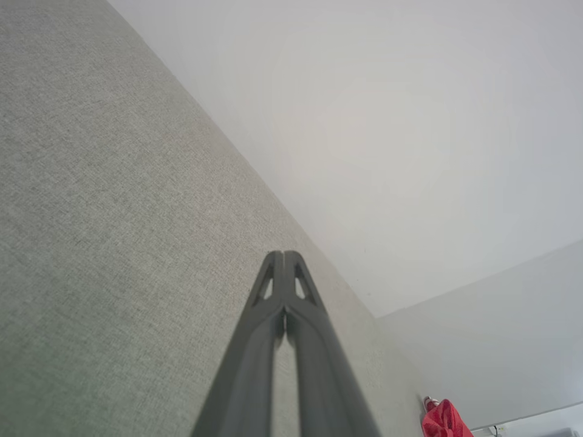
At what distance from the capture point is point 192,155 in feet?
1.00

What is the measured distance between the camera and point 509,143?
556mm

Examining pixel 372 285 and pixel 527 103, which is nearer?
pixel 527 103

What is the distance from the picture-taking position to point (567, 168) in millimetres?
566

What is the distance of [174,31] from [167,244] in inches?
18.70

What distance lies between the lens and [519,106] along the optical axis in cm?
51.7

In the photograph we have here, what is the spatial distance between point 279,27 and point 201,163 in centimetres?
33.7

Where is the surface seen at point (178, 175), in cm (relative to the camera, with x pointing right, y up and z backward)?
(-10.2, 3.9, -26.9)

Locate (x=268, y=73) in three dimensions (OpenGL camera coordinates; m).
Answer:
(-0.043, 0.268, -0.542)

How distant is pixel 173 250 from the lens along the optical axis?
0.22m

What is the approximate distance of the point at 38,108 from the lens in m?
0.19

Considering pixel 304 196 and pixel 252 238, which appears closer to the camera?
pixel 252 238

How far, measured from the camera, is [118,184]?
0.21 meters

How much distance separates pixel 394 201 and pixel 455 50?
0.30 m

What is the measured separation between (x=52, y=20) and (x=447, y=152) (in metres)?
0.62

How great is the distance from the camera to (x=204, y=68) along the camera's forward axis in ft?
1.79

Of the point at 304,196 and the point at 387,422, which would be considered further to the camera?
the point at 304,196

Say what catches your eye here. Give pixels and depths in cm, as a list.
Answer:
- garment (443, 420): 49.1 cm
